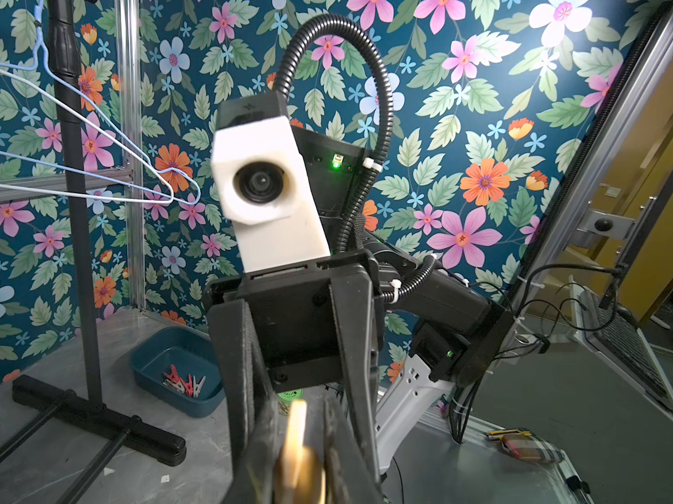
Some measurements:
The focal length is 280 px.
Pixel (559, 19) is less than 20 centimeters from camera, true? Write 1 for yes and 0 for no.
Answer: 0
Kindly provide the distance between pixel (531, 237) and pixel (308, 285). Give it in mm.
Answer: They're about 638 millimeters apart.
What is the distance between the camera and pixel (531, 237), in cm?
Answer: Around 62.9 centimeters.
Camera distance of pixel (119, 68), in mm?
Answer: 620 millimeters or so.
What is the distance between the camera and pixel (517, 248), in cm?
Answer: 64.0 centimeters, roughly.
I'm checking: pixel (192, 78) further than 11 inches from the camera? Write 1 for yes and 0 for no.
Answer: 1
